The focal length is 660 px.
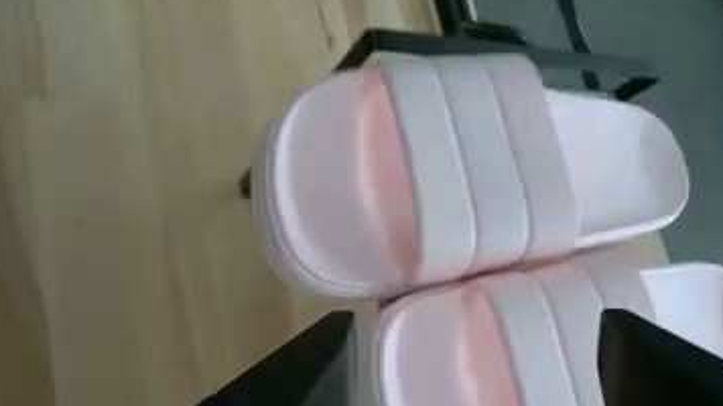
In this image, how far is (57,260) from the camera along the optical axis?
0.365 metres

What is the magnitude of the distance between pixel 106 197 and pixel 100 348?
0.085 m

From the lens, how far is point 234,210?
422mm

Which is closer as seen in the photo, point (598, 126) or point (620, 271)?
point (620, 271)

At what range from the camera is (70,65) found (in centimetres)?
40.5

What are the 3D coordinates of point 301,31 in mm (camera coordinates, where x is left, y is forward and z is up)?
(43, 493, 126)

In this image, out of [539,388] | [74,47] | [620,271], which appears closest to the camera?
[539,388]

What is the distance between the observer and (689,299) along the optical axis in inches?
12.90

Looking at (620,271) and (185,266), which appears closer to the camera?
(620,271)

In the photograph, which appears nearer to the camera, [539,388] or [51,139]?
[539,388]

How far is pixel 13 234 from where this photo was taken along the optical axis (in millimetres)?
359

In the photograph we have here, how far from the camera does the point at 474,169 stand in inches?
10.08

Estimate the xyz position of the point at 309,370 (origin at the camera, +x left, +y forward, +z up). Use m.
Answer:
(0.006, 0.081, -0.021)

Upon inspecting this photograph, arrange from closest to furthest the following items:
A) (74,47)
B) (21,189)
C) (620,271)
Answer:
(620,271), (21,189), (74,47)

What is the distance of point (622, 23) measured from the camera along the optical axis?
2.272 meters

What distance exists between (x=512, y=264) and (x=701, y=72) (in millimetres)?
2538

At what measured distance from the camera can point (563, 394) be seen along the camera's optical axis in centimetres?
24.4

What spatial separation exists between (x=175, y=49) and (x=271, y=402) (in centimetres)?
40.3

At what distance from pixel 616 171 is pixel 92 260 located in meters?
0.285

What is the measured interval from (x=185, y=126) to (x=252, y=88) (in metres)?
0.057

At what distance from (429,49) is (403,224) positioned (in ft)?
0.334

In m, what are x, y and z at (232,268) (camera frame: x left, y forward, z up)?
(0.077, 0.407, -0.040)

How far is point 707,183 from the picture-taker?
2195 mm
